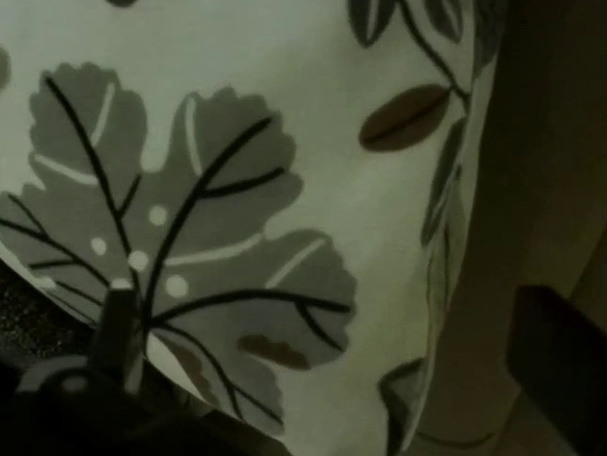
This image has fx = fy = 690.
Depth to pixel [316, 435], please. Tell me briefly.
About 21.3 cm from the camera.
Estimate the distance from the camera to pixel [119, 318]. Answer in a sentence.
Pixel [119, 318] sits about 13.5 cm away.
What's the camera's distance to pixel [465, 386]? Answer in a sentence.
It's about 38.5 cm away.
